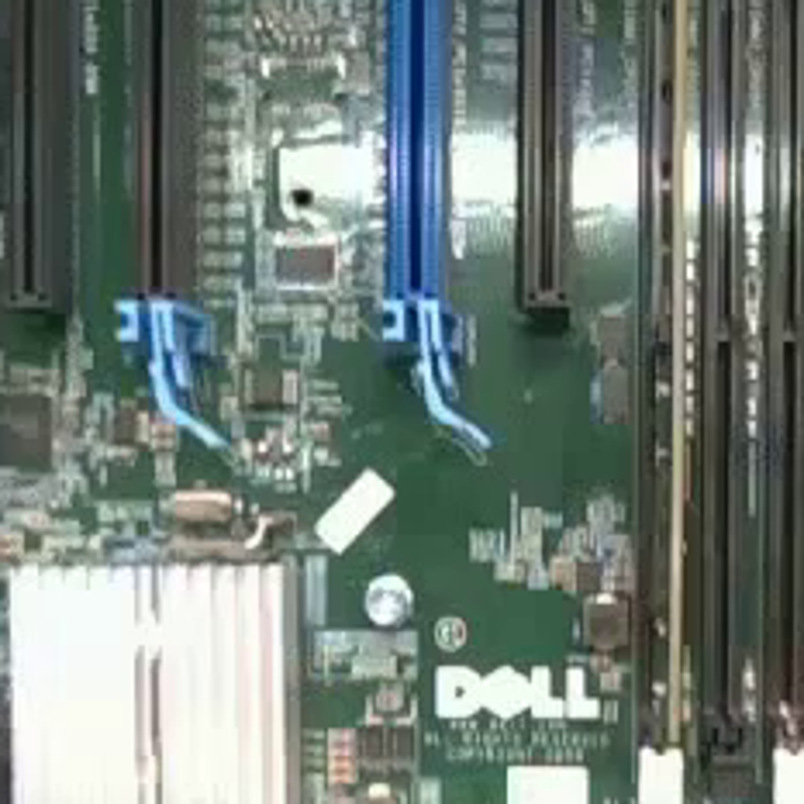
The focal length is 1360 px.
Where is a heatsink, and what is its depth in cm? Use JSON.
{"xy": [153, 674], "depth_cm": 21.2}
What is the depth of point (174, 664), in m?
0.212
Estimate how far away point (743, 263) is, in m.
0.207
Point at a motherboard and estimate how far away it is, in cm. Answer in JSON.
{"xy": [705, 398], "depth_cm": 20.9}
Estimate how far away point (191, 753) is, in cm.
21.3
